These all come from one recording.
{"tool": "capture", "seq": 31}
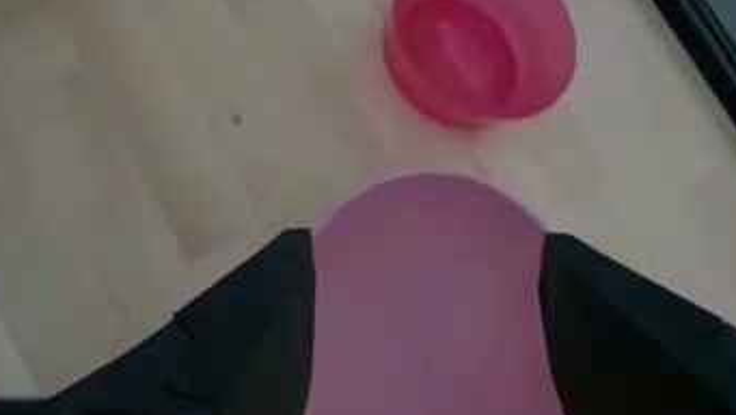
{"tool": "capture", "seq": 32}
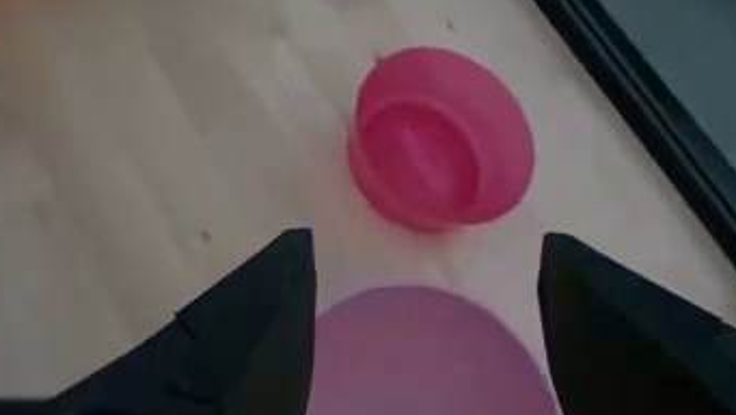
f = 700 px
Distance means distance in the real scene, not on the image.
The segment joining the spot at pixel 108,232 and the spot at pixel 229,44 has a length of 6 inches.
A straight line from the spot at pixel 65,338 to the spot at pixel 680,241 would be 16 inches long.
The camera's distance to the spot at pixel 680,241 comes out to 20 inches.
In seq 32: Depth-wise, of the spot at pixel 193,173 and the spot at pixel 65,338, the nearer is the spot at pixel 65,338.
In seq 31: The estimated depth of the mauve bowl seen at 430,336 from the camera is 14 inches.
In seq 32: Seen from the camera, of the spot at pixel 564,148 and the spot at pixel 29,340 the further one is the spot at pixel 564,148.
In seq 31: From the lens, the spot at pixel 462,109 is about 16 inches away.
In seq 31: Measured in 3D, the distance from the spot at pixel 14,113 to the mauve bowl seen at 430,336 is 9 inches.
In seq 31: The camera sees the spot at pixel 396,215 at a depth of 13 inches.
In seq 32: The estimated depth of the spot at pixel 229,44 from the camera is 17 inches.
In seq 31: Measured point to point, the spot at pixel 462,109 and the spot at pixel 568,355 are 13 inches apart.
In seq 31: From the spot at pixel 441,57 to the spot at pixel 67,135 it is 9 inches.
